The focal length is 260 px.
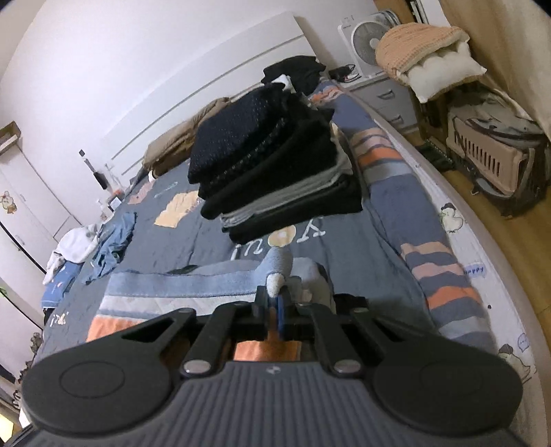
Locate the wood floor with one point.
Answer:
[521, 250]

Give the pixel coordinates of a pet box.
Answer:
(489,151)

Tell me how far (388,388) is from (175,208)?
80.1 centimetres

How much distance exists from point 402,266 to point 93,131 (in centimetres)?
223.3

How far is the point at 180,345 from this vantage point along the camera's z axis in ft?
0.23

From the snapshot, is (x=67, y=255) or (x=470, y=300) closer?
(x=470, y=300)

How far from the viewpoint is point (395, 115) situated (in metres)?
1.25

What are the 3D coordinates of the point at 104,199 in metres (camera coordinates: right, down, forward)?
(-1.552, -0.301, 1.980)

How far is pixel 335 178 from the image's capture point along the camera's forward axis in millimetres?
432

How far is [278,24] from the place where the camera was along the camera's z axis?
1.09 m

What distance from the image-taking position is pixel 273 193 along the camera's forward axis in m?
0.46

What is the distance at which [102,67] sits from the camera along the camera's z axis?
1241mm

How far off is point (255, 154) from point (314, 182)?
0.11 meters

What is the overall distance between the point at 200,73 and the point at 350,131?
3.742 feet

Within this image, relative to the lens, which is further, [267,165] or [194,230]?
[194,230]

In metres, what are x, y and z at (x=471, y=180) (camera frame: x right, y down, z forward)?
(0.839, -0.219, 0.833)

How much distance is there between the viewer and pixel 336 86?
109.3 cm

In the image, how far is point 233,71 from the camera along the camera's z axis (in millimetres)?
1288

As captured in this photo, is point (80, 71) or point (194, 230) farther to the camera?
point (80, 71)
